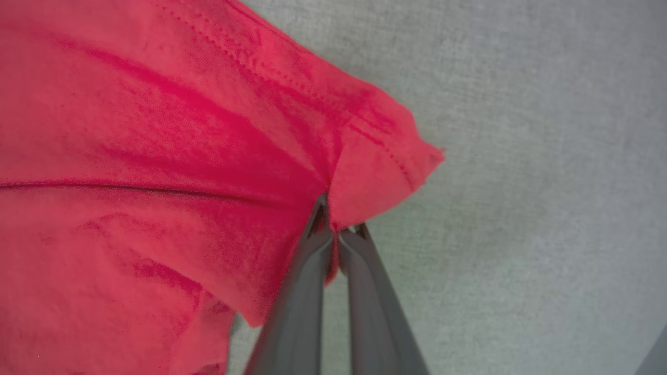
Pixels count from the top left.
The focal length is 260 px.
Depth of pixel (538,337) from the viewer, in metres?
Estimated at 0.150 metres.
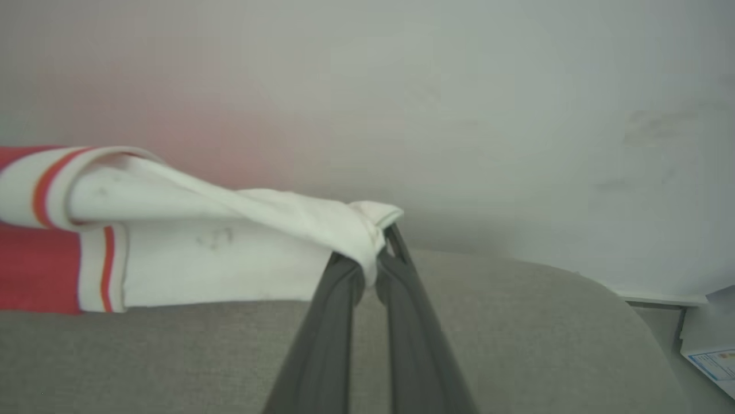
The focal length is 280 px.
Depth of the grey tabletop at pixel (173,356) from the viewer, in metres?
Estimated at 0.181 metres.
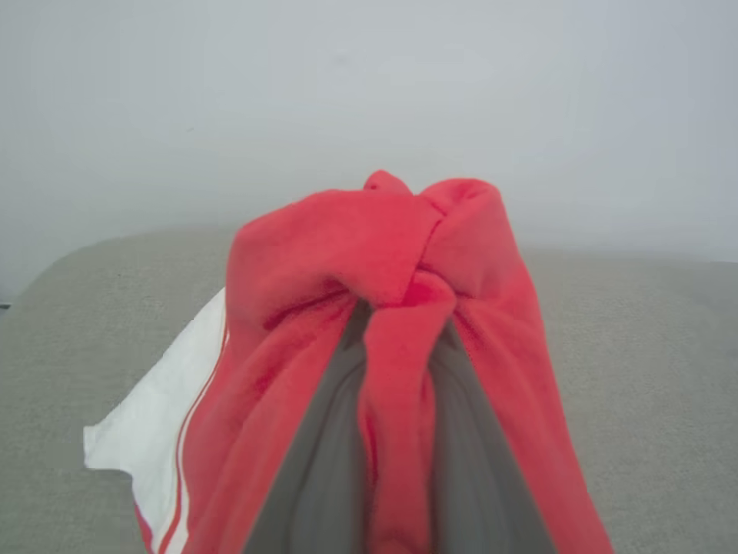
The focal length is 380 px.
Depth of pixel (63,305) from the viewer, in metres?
Estimated at 0.359 metres.
